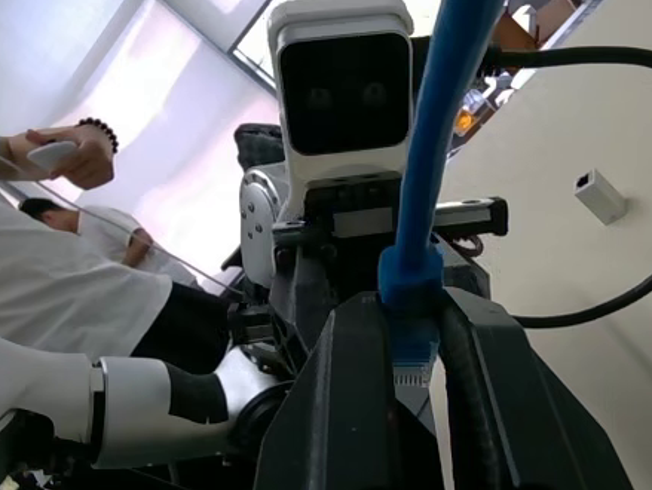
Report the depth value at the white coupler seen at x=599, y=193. 14.9 in
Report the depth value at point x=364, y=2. 7.1 in
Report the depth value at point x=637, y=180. 15.3 in
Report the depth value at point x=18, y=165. 41.2 in
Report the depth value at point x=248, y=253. 12.4 in
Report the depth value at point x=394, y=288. 3.7 in
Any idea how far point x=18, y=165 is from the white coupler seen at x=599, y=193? 38.9 in
